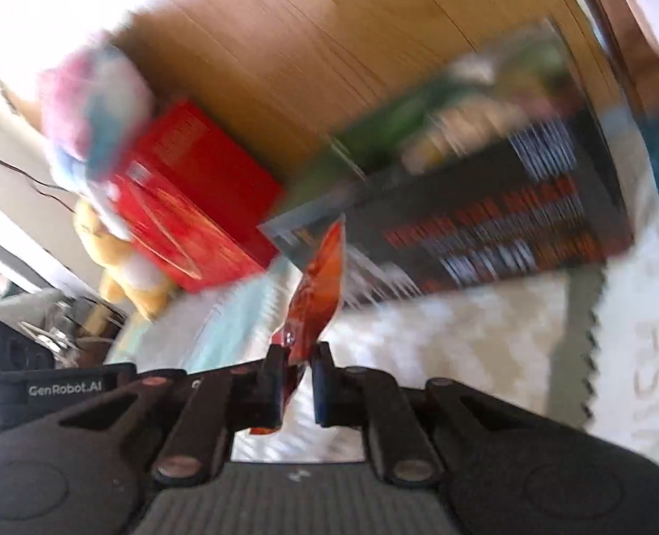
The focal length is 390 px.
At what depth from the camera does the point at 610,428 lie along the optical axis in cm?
11.8

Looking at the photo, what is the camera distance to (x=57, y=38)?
372 millimetres

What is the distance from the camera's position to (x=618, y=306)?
14.6cm

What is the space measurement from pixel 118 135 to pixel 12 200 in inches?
22.70

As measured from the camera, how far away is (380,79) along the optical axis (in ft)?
1.04

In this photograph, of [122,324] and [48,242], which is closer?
[48,242]

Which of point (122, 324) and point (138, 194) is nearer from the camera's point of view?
point (138, 194)

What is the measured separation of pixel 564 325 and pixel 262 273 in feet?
1.09

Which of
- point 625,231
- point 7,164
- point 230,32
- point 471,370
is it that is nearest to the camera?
point 625,231

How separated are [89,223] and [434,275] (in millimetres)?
514

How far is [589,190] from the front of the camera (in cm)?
14.1

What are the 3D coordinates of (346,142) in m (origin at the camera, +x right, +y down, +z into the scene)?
(0.015, -0.101, 0.310)

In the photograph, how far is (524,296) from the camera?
0.633 feet

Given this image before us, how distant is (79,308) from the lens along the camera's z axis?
782mm

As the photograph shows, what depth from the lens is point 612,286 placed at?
0.15 m

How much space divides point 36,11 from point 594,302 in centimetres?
65.3

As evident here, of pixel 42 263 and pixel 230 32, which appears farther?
pixel 42 263

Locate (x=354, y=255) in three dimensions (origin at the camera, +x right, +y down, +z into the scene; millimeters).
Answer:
(15, -7, 239)

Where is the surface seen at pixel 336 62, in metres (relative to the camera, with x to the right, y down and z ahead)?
(0.009, -0.178, 0.312)

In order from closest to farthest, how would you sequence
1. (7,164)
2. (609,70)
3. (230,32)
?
1. (609,70)
2. (230,32)
3. (7,164)

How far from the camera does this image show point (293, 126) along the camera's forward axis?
39.5cm

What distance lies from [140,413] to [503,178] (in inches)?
6.28

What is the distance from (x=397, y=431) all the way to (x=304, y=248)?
7.58 inches
